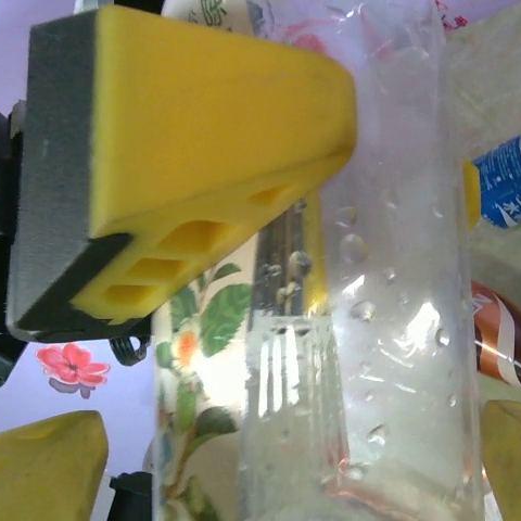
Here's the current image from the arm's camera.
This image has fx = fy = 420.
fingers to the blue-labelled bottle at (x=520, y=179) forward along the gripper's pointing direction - 9.3 in
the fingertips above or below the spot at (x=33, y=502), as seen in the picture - above
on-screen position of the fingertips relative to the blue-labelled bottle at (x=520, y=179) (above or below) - below
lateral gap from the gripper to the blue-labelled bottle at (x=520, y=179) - right: 6.8 in
